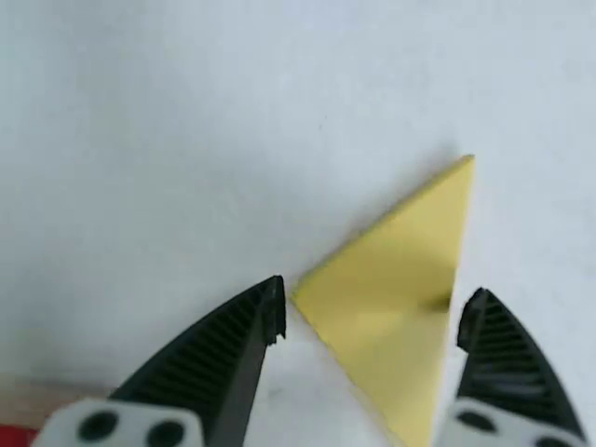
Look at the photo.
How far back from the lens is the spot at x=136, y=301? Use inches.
5.5
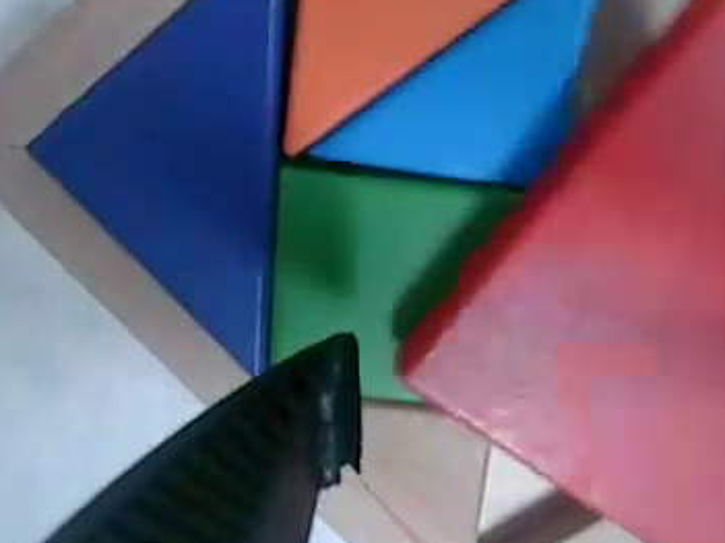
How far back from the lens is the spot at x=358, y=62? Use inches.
4.8
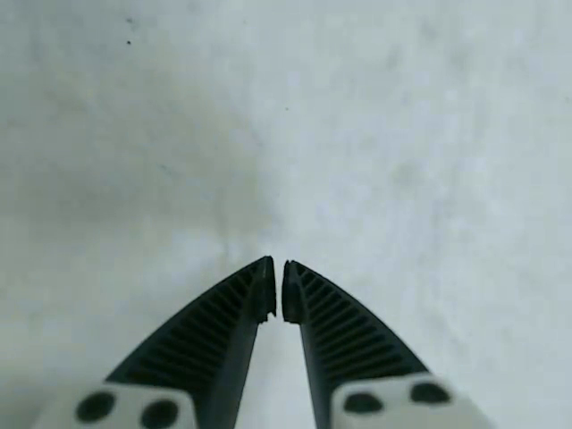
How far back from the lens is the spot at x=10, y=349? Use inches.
6.2
